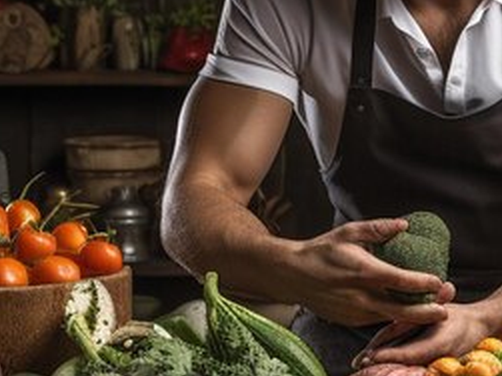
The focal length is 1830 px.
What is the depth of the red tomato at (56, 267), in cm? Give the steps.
Edge pixels: (30, 272), (80, 268)
Real span ≈ 6.4 cm
Apparent span = √((80 − 30)² + (272 − 268)²) = 50 px
Distance from the camera = focal length × real span / apparent span = 1830 × 6.4 / 50 = 234.2 cm
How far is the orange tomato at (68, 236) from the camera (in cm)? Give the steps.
Edge pixels: (52, 235), (89, 235)
Real span ≈ 4.8 cm
Apparent span = 89 − 52 = 37 px
Distance from the camera = focal length × real span / apparent span = 1830 × 4.8 / 37 = 237.4 cm
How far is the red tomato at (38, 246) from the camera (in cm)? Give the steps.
Edge pixels: (14, 246), (57, 246)
Real span ≈ 5.5 cm
Apparent span = 57 − 14 = 43 px
Distance from the camera = focal length × real span / apparent span = 1830 × 5.5 / 43 = 234.1 cm
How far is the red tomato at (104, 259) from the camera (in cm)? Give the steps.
Edge pixels: (79, 257), (123, 257)
Real span ≈ 5.7 cm
Apparent span = 123 − 79 = 44 px
Distance from the camera = focal length × real span / apparent span = 1830 × 5.7 / 44 = 237.1 cm
